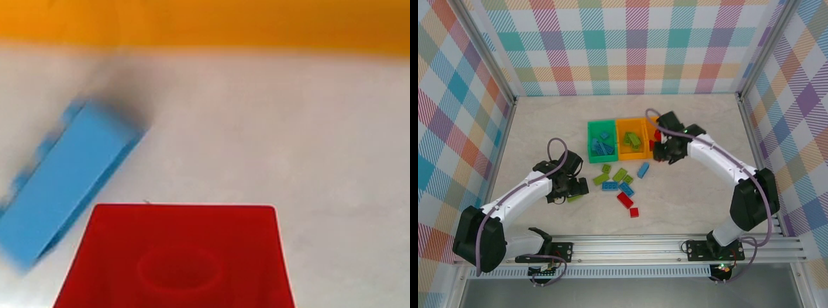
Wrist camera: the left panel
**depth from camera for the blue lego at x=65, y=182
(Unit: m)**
0.189 m

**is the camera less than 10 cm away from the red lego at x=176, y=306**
Yes

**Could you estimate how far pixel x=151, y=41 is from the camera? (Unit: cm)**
17.4 cm

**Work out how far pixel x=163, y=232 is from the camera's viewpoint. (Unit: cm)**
8.3 cm

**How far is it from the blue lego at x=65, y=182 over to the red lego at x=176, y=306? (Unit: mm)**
127 mm

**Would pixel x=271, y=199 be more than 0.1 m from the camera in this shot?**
Yes

